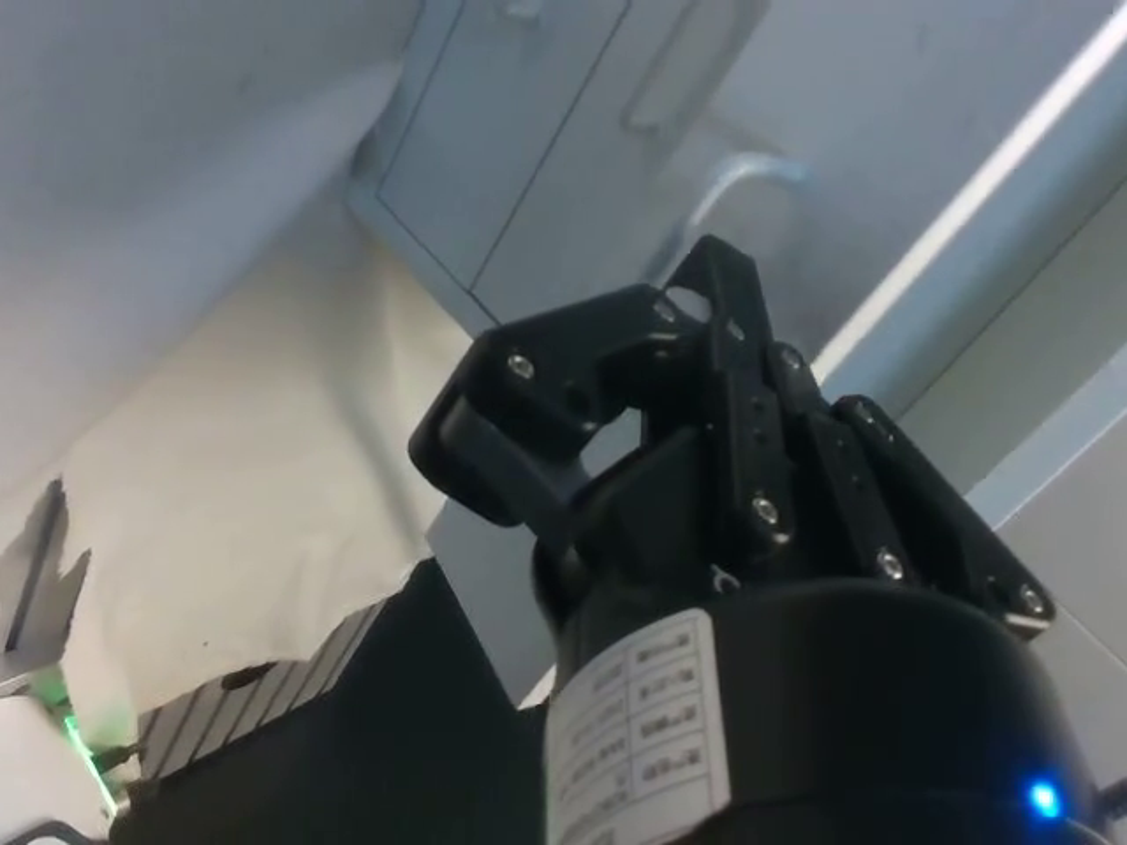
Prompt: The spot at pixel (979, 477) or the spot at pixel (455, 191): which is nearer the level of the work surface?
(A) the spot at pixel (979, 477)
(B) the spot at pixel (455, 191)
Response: B

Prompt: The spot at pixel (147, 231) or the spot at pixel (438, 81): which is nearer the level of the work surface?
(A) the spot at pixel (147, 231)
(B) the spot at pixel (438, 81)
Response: A

